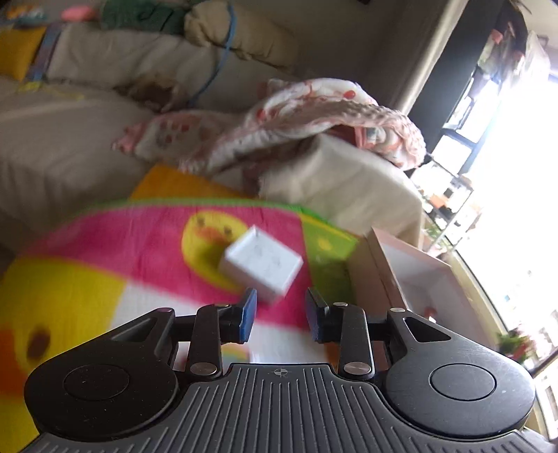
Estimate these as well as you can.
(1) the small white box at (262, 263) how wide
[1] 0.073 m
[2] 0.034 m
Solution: [1]
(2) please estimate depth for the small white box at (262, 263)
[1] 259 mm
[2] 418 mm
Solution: [1]
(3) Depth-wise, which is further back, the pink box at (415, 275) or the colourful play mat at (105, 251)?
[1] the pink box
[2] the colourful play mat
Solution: [1]
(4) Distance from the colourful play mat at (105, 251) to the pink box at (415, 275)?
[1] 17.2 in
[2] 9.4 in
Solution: [1]
